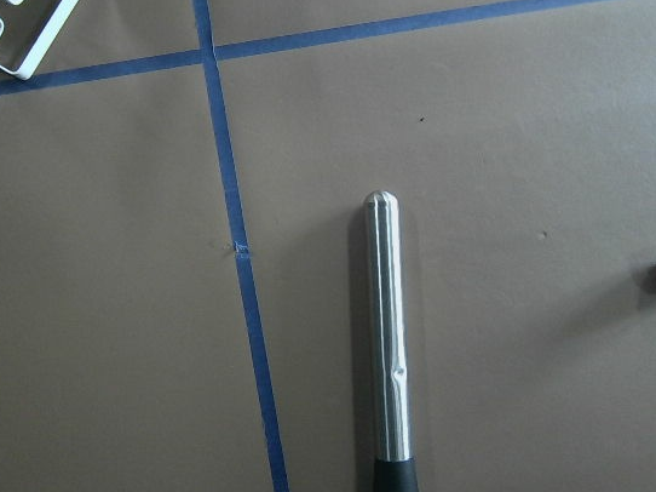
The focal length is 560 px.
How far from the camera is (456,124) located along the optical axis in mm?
386

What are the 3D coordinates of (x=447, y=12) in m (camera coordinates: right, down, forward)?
(0.083, -0.162, 0.387)

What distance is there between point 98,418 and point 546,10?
1.357 ft

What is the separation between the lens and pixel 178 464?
1.243 ft

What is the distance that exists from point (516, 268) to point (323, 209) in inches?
5.44

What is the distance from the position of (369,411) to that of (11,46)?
344 millimetres

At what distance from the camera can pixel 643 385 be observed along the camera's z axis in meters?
0.388

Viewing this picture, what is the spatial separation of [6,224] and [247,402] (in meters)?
0.200

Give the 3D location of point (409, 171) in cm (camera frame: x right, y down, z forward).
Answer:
(5.6, -5.1, 38.5)

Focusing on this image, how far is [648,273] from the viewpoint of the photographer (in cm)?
38.9

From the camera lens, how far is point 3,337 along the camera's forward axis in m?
0.375

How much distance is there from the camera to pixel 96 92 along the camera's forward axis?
1.243 feet

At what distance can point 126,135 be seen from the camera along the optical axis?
0.379 m

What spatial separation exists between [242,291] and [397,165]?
13.6cm

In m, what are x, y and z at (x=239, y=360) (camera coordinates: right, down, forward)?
(-0.060, 0.077, 0.381)

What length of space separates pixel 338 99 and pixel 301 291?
0.437ft

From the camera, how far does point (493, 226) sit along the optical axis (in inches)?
15.22

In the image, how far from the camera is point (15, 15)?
1.229 feet
